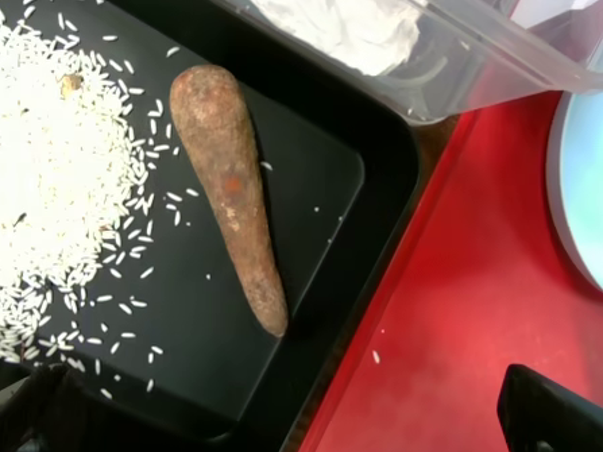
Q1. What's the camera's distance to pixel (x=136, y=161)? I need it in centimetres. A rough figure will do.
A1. Approximately 20 cm.

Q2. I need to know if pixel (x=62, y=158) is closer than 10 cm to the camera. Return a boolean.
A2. False

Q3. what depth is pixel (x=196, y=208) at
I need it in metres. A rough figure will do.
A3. Approximately 0.21 m.

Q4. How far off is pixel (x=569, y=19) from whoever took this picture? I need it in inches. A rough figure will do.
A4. Approximately 6 in.

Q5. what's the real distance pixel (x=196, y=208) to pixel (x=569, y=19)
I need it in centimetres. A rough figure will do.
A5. Approximately 17 cm.

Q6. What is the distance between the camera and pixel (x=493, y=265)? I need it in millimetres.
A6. Approximately 243 mm.

